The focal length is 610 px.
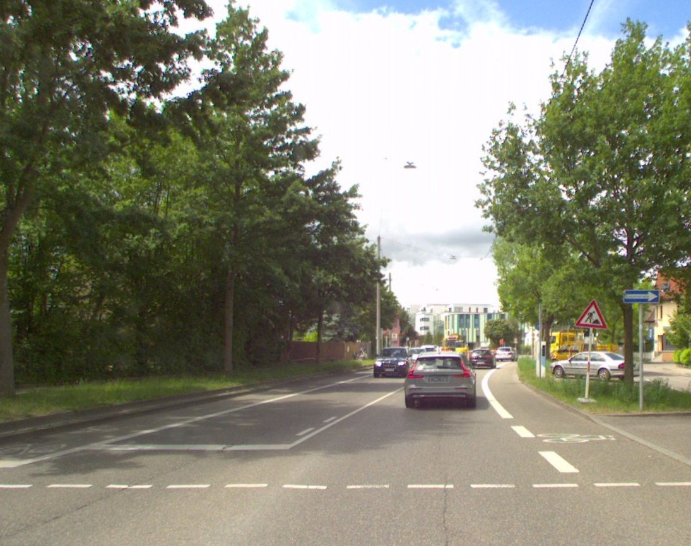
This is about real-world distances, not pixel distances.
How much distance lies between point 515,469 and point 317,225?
19305 mm

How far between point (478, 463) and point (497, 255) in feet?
121

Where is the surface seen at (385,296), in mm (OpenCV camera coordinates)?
(4657, 2733, 67043)

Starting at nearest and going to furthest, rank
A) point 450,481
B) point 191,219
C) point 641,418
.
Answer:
point 450,481
point 641,418
point 191,219

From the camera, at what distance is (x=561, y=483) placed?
6.49 metres

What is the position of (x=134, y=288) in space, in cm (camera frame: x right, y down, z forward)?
(-826, 73, 2526)

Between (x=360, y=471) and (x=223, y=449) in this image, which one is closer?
(x=360, y=471)

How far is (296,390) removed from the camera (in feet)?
75.7

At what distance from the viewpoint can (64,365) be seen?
22696 mm

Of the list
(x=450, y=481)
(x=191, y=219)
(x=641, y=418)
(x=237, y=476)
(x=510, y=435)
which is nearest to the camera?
(x=450, y=481)

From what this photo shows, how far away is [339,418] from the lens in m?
13.5

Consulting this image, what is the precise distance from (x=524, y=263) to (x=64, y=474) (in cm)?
3545

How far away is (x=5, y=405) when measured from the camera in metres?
13.1

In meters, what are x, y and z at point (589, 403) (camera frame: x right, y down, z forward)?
(6.02, 3.12, 14.24)

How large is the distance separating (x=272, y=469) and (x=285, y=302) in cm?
2903

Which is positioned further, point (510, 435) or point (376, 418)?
point (376, 418)

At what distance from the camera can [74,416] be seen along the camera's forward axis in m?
13.1

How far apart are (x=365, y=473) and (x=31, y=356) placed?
17.7m

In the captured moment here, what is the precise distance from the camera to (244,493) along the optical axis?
21.3ft

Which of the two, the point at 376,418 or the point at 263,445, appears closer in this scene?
the point at 263,445

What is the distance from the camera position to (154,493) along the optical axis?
263 inches

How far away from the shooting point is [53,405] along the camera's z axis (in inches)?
528

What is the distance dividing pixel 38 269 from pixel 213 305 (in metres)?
10.8
